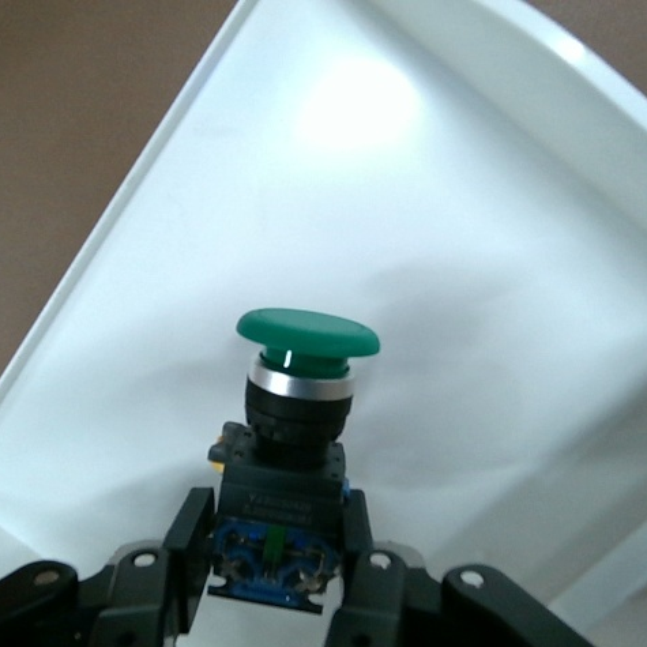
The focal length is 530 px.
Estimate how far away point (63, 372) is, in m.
0.256
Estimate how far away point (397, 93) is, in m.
0.208
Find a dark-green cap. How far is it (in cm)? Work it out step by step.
Pixel: (308, 343)
Opposite edges: (242, 336), (375, 352)
Span in pixels = √((375 - 242)² + (352 - 336)²) = 134 px
Physical span ≈ 3.8 cm
Depth = focal length · physical span / span in pixels = 530 · 3.8 / 134 = 15.0 cm
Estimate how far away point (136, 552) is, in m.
0.120
